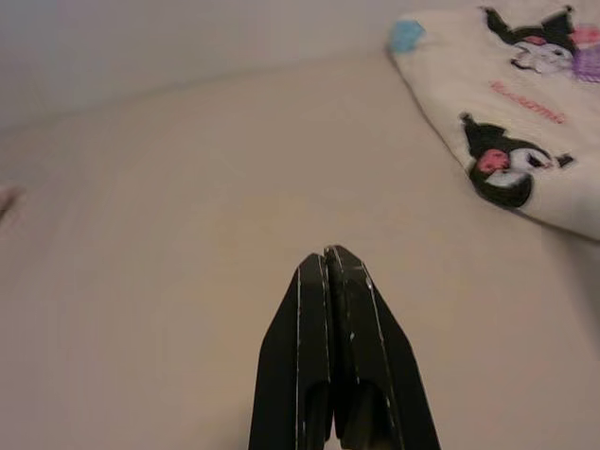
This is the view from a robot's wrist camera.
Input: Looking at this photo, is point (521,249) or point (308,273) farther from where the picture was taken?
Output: point (521,249)
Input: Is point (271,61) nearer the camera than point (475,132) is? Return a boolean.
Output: False
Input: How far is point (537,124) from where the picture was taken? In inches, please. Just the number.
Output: 23.8
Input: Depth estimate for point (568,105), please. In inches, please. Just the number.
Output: 25.8
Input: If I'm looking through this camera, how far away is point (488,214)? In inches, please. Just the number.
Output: 21.7
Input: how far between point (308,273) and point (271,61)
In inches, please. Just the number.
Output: 35.8
